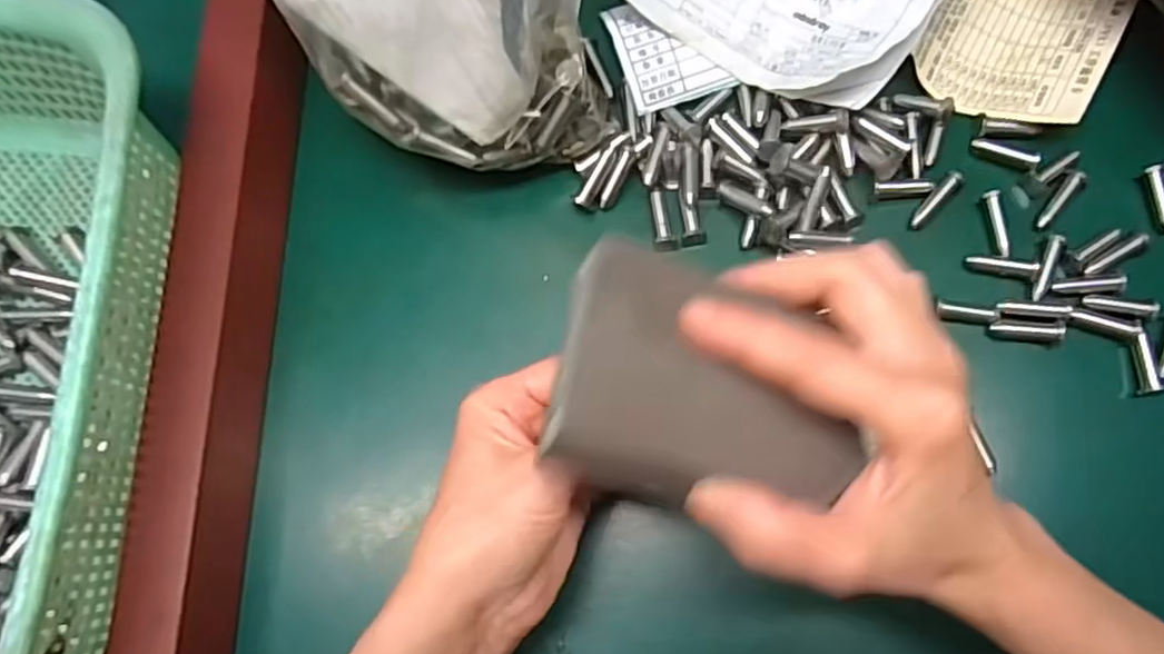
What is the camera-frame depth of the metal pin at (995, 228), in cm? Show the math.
Opposite edges: (989, 190), (1001, 259)
Physical size across the line of sight: about 3.2 cm
Apparent size = sqrt((1001 - 989)^2 + (259 - 190)^2) = 70 px
Focal length: about 730 px
Depth = focal length * physical size / apparent size = 730 * 3.2 / 70 = 33.4 cm
